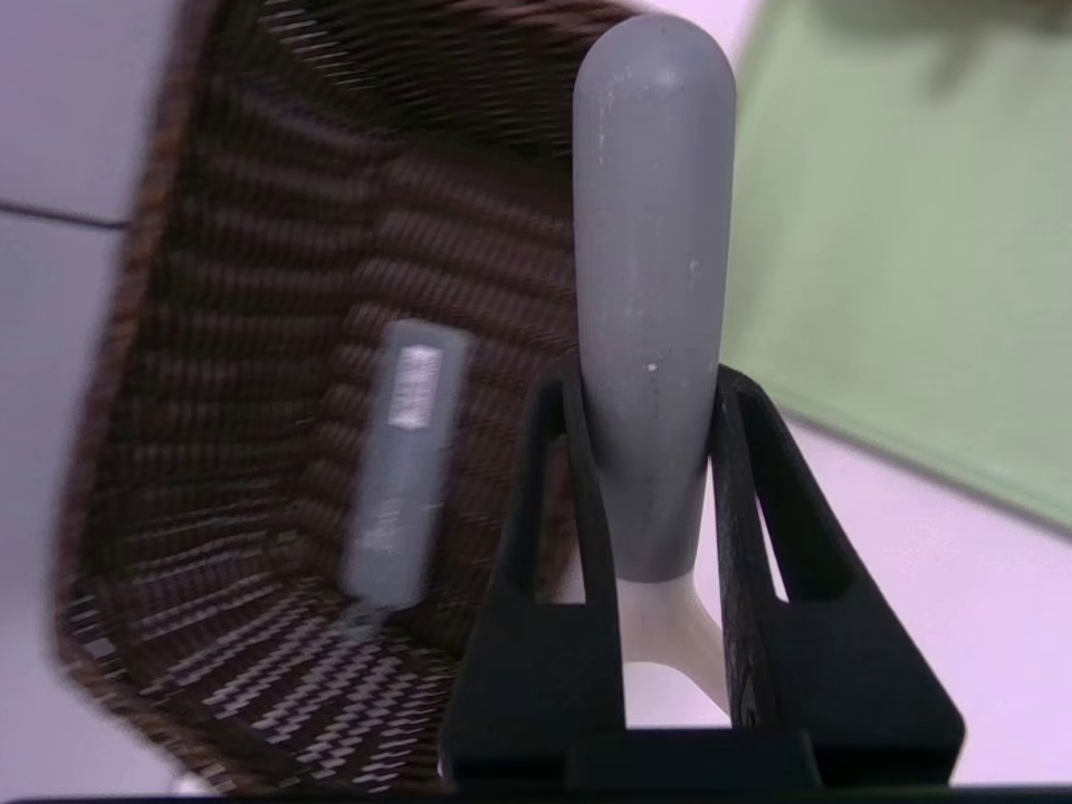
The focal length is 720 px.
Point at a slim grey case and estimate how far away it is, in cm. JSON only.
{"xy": [401, 465], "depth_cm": 31.7}
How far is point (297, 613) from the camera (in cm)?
34.5
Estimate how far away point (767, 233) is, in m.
0.29
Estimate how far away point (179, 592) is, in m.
0.32
